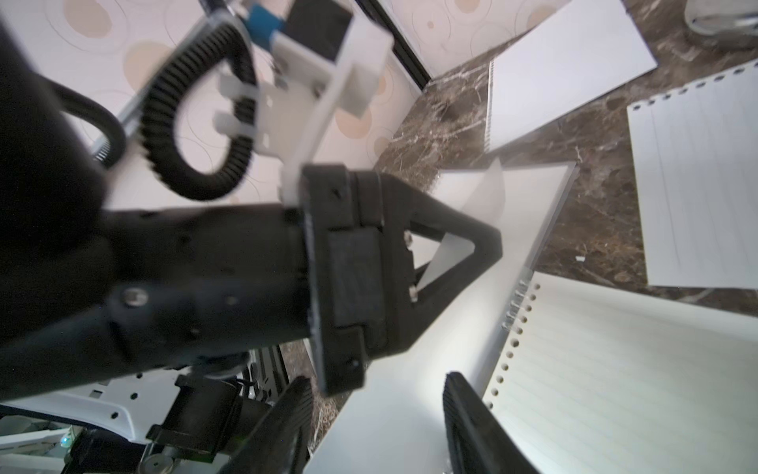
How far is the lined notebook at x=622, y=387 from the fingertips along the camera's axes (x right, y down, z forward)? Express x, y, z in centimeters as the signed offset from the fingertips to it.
(14.6, 3.4, 6.3)
